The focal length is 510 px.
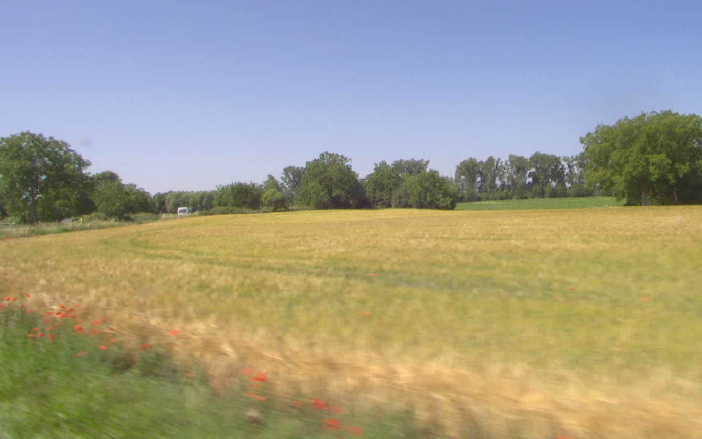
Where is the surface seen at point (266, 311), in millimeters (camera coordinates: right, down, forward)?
(-1228, 1301, 7584)

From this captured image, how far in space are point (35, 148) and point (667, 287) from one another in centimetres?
7611

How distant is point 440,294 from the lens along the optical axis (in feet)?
31.1

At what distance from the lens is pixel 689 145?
7508 centimetres

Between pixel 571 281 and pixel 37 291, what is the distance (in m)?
9.68

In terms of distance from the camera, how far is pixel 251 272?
13.0 metres

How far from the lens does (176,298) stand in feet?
28.1

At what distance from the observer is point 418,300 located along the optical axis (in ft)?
28.3

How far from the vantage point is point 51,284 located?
10.4m

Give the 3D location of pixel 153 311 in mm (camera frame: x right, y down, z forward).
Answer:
(-2684, 1219, 7233)

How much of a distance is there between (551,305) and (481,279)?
284cm

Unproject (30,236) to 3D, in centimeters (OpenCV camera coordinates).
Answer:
(-2419, 123, 4097)

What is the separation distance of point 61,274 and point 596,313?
1232 centimetres

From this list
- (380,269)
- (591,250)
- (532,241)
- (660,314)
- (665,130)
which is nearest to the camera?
(660,314)

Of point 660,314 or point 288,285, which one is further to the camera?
point 288,285

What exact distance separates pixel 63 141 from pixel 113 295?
2891 inches

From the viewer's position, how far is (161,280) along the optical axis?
11.9 metres

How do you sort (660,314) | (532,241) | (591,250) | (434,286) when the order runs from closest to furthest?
(660,314) < (434,286) < (591,250) < (532,241)

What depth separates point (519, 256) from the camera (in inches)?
538

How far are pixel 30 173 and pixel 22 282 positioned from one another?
6601cm

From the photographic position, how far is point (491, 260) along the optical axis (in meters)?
13.2

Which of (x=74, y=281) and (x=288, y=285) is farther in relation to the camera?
(x=74, y=281)

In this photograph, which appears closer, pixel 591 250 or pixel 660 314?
pixel 660 314
